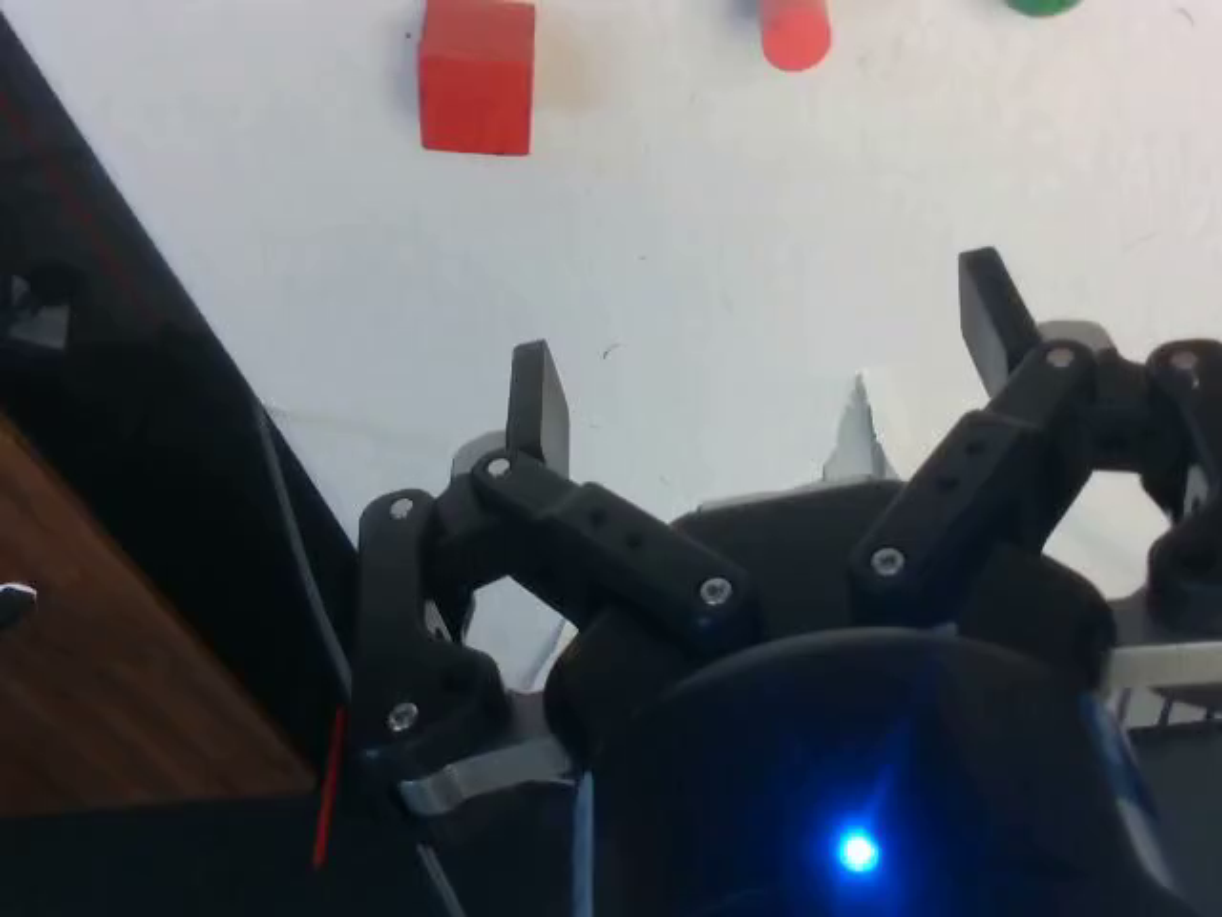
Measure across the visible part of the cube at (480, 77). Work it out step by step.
True span ~ 4.9 cm
Edges: (419, 77), (531, 77)
Span in pixels = 531 - 419 = 112 px
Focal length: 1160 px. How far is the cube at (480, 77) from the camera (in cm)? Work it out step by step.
Distance from the camera = focal length * true span / span in pixels = 1160 * 4.9 / 112 = 50.8 cm
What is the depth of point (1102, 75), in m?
0.565
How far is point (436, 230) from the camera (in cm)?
63.5
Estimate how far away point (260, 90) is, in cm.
57.1
